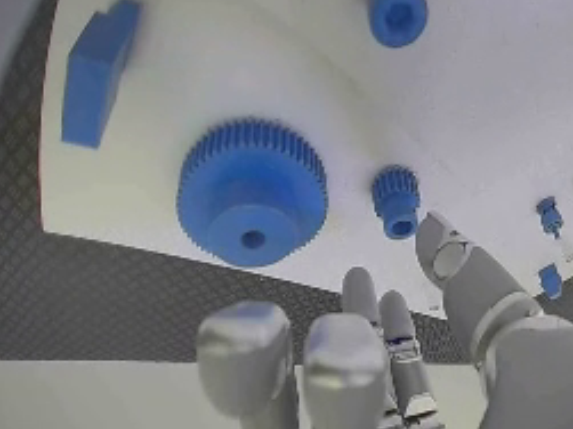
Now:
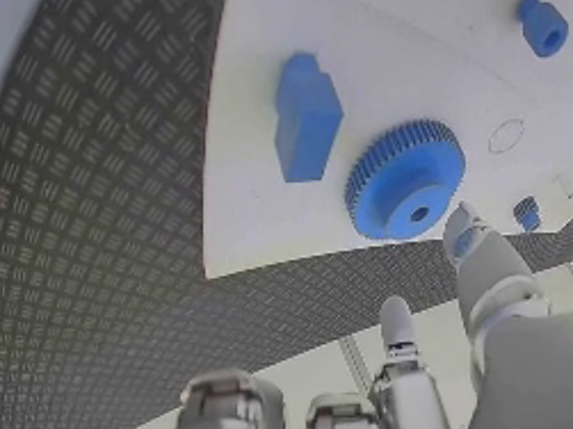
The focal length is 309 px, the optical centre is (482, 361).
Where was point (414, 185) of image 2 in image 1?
[243, 198]
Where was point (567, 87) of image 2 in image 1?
[476, 146]
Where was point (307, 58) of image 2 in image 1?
[127, 2]
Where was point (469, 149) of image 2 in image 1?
[334, 183]
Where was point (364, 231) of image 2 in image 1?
[194, 239]
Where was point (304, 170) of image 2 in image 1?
[76, 130]
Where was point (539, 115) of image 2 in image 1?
[438, 171]
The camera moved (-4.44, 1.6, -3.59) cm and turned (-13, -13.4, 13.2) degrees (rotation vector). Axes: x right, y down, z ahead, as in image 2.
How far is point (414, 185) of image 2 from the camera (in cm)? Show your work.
Match in image 1: (243, 198)
Lens distortion: too large to triangulate
Estimated depth ≈ 12.4 cm
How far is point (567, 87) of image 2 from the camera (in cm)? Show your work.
Match in image 1: (476, 146)
Lens distortion: too large to triangulate
Estimated depth ≈ 14.6 cm
